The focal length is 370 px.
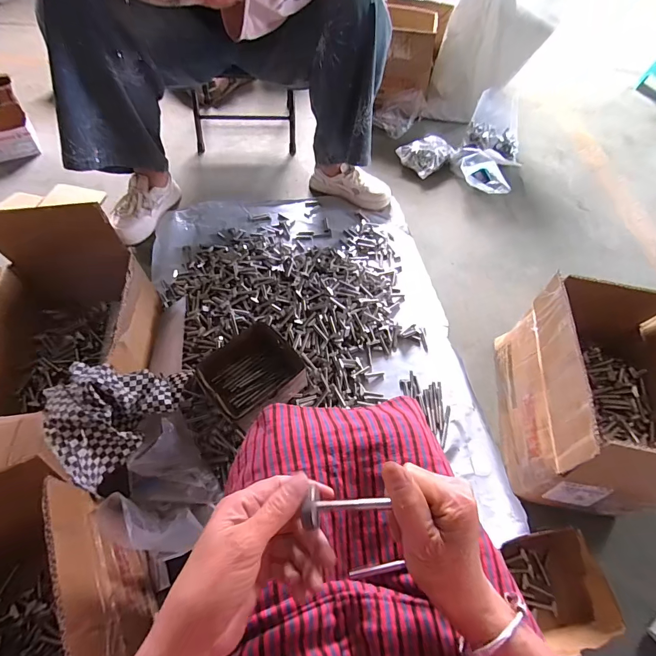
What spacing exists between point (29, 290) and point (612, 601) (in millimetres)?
1199

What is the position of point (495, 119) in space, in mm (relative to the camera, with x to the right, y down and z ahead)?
(569, -710, 1260)

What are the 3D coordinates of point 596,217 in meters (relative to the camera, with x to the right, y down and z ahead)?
(0.918, -0.379, 1.264)

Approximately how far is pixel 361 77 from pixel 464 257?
0.530 m

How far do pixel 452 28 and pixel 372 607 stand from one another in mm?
1679

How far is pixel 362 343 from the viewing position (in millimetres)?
859

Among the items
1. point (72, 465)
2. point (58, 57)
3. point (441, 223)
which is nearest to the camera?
point (72, 465)

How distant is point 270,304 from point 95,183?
0.825 meters

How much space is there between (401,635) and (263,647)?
4.34 inches

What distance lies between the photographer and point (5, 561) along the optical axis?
0.582m

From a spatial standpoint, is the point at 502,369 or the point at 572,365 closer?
the point at 572,365

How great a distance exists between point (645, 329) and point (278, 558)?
32.65 inches

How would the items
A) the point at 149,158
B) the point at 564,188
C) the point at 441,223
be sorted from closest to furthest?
the point at 149,158 → the point at 441,223 → the point at 564,188

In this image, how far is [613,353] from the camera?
2.592 ft

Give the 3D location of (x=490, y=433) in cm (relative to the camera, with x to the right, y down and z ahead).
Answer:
(33.8, 22.0, 76.8)

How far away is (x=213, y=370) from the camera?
676 mm

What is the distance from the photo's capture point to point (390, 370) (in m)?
0.843

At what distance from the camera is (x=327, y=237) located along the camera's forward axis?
1062 mm

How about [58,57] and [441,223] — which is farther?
[441,223]

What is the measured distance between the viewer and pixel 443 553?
0.245m

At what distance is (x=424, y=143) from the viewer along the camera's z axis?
4.116 ft

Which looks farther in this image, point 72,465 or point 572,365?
point 572,365

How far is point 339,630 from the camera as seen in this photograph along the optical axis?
310 millimetres
